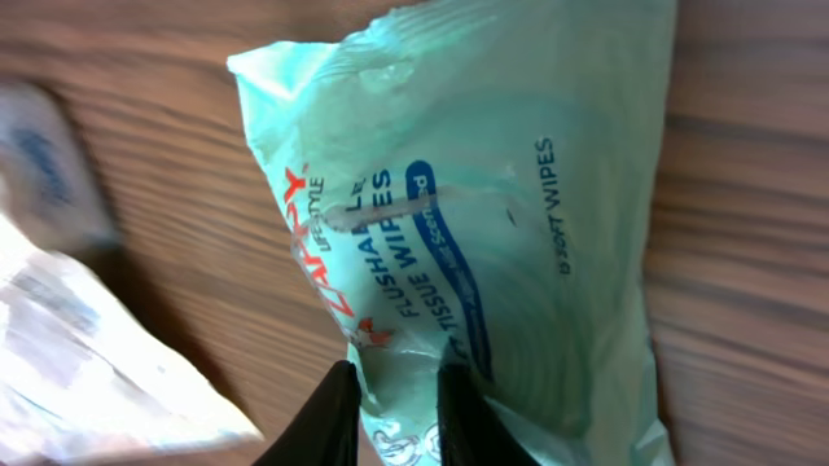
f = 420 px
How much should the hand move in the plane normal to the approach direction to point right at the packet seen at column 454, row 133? right: 0.8cm, up: 5.5cm
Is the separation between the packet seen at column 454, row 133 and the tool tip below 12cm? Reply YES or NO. YES
